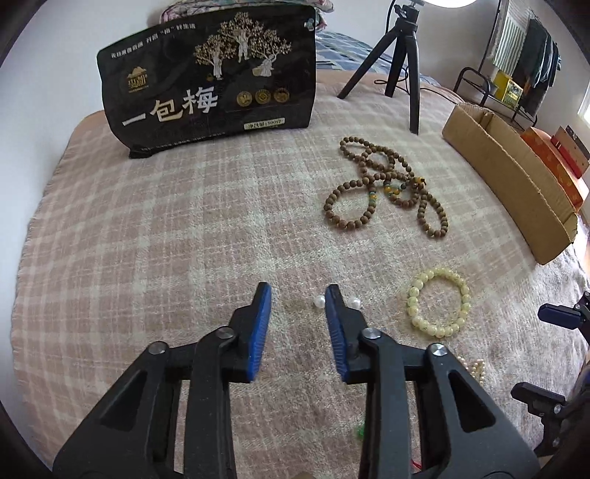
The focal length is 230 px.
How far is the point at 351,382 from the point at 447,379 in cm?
3.3

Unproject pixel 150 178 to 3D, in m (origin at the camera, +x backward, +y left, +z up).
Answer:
(-0.195, 0.150, 0.055)

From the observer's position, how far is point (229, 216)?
0.175 m

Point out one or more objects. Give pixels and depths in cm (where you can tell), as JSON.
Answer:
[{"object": "yellow bead bracelet", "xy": [439, 302]}, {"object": "pink plaid blanket", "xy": [148, 240], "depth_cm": 15.7}, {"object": "brown wooden bead necklace", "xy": [388, 184]}, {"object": "black snack bag", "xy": [210, 81], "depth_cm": 18.4}]

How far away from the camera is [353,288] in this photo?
0.149 meters

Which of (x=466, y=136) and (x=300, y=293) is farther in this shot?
(x=466, y=136)

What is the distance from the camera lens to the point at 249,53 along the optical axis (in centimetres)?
17.1

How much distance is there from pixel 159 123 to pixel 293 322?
23.7 centimetres

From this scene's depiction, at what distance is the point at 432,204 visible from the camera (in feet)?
0.645

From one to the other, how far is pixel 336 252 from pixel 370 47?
116.0 cm

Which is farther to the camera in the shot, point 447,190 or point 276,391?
point 447,190

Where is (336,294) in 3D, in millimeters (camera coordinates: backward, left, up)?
(-107, -20, -30)

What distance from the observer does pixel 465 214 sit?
0.631 ft

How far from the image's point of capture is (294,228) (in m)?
0.172

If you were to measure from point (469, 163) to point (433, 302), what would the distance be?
0.776 ft

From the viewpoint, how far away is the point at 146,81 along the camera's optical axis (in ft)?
0.511

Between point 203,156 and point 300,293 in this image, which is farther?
point 203,156

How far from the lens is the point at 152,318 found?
0.125m
